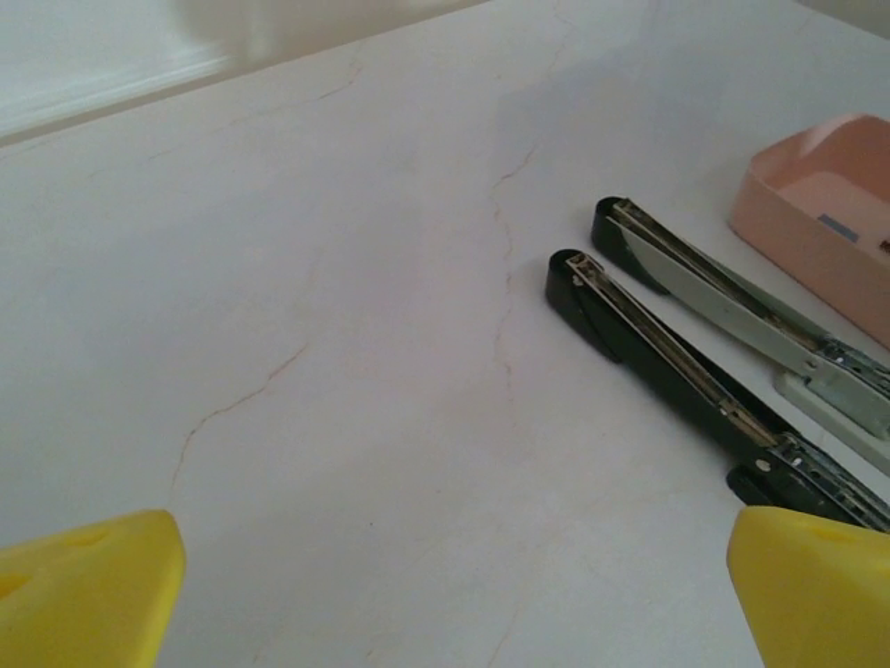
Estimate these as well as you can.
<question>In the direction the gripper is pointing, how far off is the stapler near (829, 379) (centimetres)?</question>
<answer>15.7 centimetres</answer>
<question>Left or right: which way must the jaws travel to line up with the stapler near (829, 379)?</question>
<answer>right</answer>
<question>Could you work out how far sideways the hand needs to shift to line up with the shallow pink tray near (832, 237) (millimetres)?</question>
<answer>206 millimetres to the right</answer>
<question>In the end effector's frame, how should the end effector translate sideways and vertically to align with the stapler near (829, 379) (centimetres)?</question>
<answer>18.2 centimetres to the right / 6.1 centimetres down</answer>
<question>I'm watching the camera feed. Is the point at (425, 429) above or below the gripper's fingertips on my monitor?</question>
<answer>above</answer>
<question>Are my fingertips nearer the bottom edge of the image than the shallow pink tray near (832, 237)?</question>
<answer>yes</answer>
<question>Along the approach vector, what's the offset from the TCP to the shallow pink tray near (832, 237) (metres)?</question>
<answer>0.219 metres</answer>
